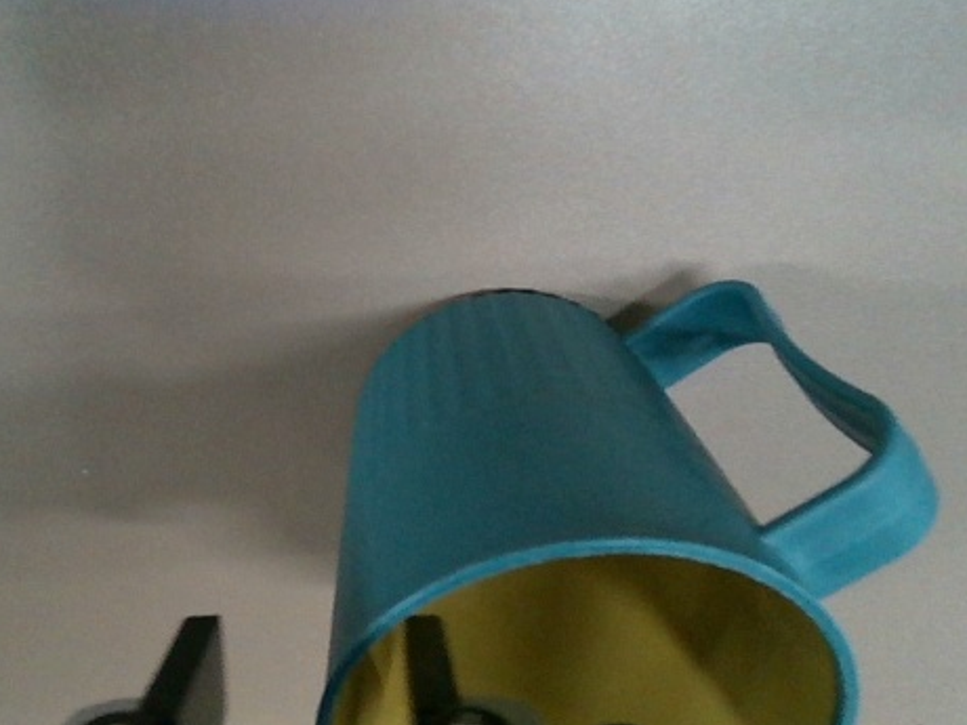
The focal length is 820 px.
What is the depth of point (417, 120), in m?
0.178
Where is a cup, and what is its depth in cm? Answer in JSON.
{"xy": [539, 503], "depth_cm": 11.8}
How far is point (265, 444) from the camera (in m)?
0.217
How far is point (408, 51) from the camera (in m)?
0.171
